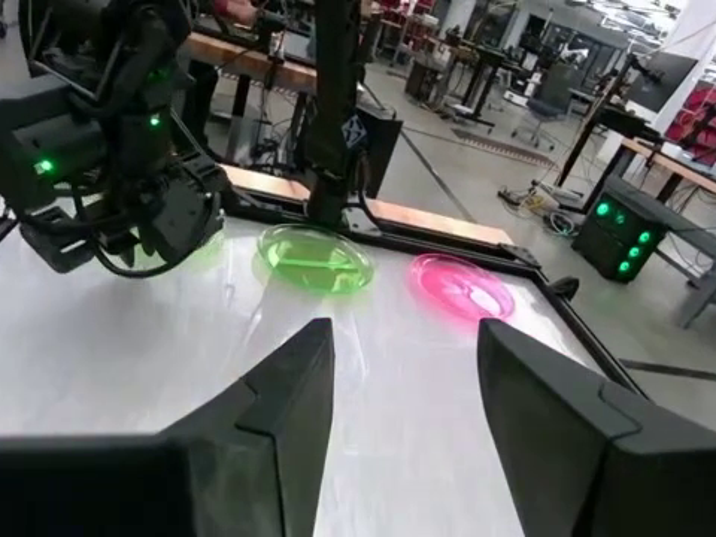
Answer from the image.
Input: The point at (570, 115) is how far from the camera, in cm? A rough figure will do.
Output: 551 centimetres
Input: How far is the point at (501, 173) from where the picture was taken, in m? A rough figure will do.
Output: 4.80 metres
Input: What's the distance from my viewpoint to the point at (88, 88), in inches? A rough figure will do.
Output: 13 inches
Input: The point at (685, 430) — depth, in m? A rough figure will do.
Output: 0.06 metres
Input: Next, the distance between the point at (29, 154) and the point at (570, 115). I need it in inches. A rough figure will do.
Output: 239 inches
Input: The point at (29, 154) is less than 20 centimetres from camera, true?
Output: No
